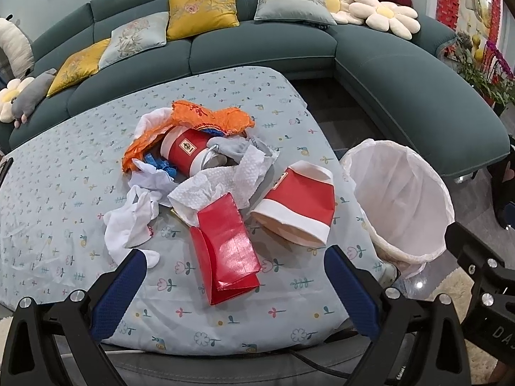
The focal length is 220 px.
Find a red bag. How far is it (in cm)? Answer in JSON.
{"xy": [229, 265], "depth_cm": 18.2}
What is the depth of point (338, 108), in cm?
104.7
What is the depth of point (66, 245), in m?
0.263
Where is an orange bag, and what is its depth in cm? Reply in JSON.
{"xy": [228, 121], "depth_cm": 33.7}
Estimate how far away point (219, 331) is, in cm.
18.2
